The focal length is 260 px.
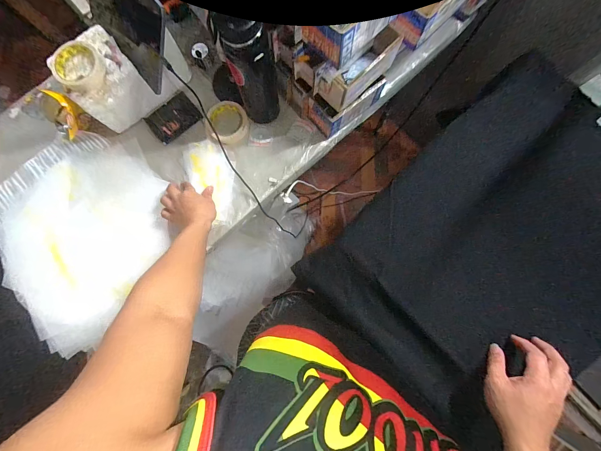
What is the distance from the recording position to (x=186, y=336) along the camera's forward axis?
312 millimetres

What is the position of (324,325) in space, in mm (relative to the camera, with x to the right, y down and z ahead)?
(41, 170, 448)

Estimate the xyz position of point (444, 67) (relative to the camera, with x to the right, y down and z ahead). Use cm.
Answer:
(43.5, -47.7, 79.5)

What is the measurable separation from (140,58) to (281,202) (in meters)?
0.440

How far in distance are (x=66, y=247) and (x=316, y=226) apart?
0.977 m

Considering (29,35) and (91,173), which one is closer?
(91,173)

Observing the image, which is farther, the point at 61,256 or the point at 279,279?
the point at 279,279

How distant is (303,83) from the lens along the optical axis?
1.796 ft

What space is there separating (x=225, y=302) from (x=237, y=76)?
0.652 m

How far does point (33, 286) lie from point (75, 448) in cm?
63.8

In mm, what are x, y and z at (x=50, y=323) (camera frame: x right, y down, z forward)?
(-532, 207, 557)

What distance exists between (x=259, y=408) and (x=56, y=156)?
78.0 centimetres

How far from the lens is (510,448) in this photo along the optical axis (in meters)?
0.326

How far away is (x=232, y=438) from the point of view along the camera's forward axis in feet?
0.474

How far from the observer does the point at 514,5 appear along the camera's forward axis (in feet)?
2.032

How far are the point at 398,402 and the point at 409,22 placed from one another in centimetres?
62.2

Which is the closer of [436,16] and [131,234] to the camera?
[436,16]

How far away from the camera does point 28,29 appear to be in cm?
159.0

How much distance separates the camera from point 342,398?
0.660ft

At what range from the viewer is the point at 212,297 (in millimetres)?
867

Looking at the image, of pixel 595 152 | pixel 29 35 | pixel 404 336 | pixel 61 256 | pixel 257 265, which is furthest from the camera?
pixel 29 35

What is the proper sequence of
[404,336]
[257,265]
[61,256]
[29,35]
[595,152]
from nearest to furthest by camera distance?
[404,336] → [595,152] → [61,256] → [257,265] → [29,35]

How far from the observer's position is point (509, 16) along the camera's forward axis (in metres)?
0.635
